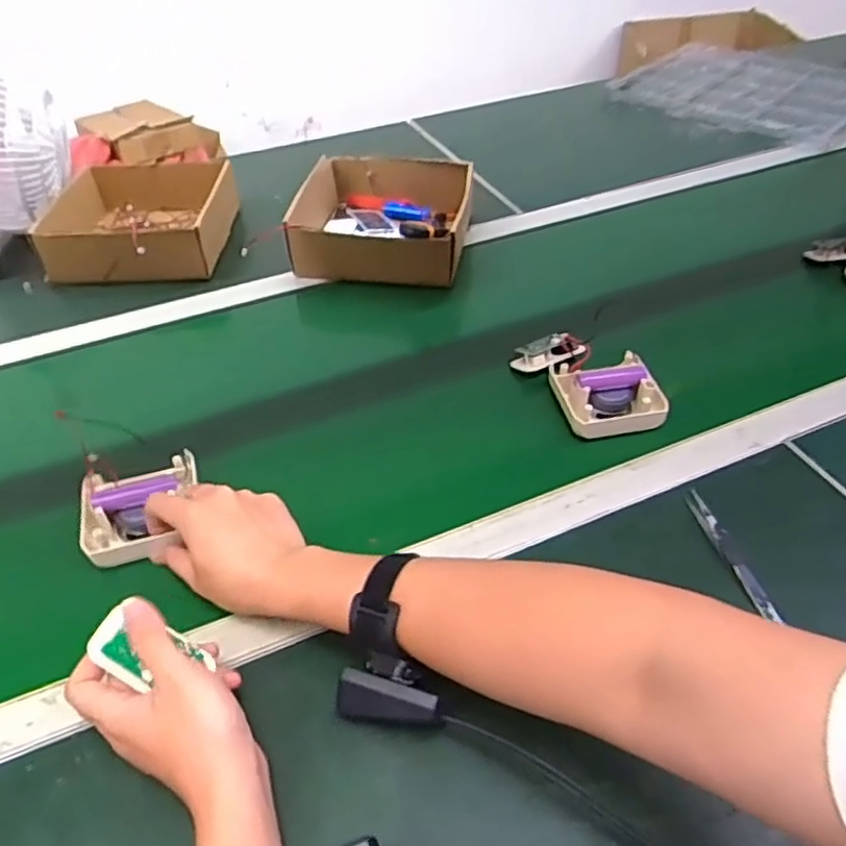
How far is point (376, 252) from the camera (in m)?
0.853
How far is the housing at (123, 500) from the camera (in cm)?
56.8
